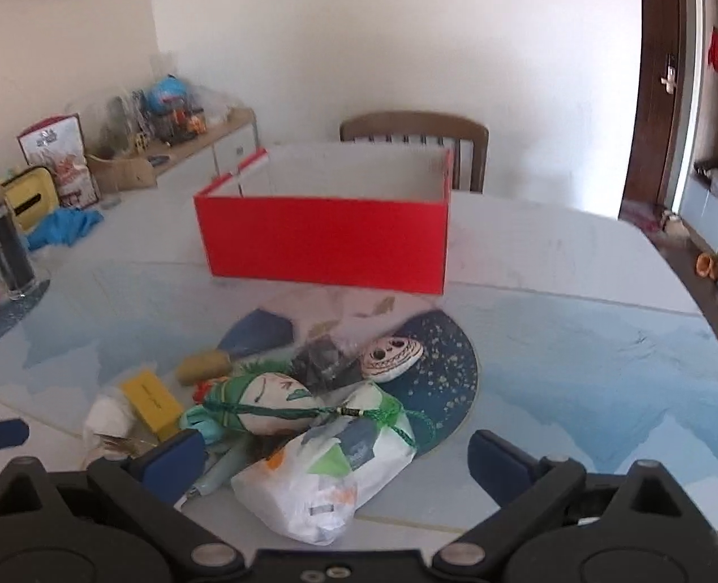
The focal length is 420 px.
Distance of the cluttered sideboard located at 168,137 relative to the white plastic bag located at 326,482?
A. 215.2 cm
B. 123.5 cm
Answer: B. 123.5 cm
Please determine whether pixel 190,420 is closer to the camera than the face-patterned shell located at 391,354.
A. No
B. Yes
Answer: B. Yes
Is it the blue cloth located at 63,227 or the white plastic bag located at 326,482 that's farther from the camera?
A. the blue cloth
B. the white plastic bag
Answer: A. the blue cloth
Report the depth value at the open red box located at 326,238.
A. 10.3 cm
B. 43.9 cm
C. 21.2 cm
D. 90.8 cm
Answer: B. 43.9 cm
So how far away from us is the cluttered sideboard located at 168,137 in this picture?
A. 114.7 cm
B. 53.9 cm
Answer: A. 114.7 cm
